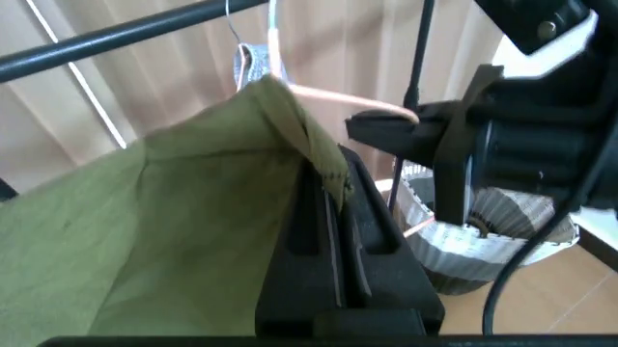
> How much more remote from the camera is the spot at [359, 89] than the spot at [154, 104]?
About 282 millimeters.
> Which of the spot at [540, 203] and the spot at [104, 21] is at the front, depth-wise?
The spot at [104, 21] is closest.
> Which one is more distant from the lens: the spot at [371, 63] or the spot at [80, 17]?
The spot at [371, 63], by depth.
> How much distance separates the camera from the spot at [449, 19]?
It's about 985 millimeters away.
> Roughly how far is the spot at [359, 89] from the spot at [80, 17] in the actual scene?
Around 722 millimeters, point to point.
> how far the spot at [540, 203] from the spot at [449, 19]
About 665 millimeters.
